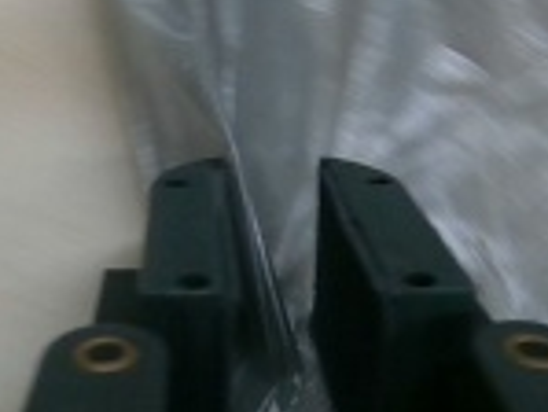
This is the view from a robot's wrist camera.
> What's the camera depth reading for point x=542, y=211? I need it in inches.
5 inches
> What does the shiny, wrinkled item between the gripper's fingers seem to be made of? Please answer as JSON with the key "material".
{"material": "thin plastic film"}
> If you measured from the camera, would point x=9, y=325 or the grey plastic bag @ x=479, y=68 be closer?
point x=9, y=325
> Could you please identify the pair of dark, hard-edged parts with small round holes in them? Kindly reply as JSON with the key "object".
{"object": "gripper fingers"}
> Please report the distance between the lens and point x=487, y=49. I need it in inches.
6 inches
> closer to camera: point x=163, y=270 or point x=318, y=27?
point x=163, y=270
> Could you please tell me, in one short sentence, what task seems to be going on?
The gripper seems to be picking up or handling a sheet-like, wrinkled item.
